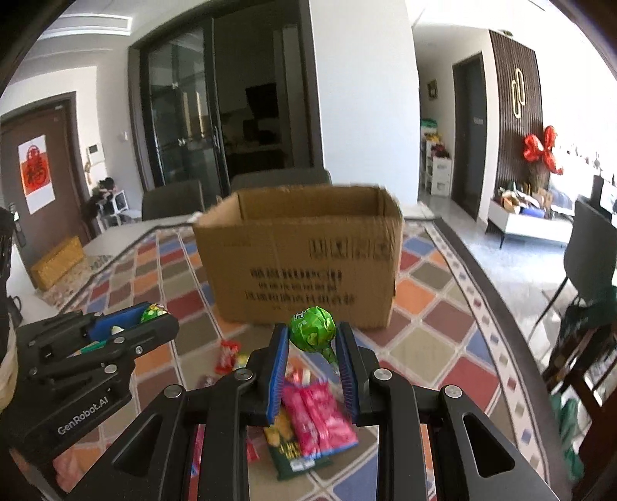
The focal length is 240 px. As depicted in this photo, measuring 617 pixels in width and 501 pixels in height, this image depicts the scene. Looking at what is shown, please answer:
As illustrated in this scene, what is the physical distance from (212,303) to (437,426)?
369mm

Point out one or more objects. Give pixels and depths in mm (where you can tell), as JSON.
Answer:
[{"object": "red bow", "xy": [540, 148]}, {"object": "green packet", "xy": [293, 455], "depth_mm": 155}]

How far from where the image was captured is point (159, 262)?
1.665 ft

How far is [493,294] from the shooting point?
1.033 feet

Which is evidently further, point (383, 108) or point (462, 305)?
point (383, 108)

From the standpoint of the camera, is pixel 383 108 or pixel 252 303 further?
pixel 383 108

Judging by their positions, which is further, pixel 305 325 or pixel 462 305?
pixel 462 305

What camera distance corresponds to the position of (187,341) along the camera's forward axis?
0.296 metres

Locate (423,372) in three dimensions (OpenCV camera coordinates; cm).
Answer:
(12.7, 12.3, 23.1)

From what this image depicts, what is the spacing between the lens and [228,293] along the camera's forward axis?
289mm

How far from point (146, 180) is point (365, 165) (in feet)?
5.798

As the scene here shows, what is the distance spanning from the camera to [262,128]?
3091 mm

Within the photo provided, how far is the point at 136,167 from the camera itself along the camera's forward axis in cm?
150.0

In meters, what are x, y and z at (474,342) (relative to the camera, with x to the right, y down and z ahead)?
(0.215, 0.102, 0.249)

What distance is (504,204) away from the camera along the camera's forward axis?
1604 millimetres

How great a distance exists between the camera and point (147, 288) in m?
0.414

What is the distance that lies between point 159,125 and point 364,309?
2113 millimetres

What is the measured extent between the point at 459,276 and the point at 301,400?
34.2 cm
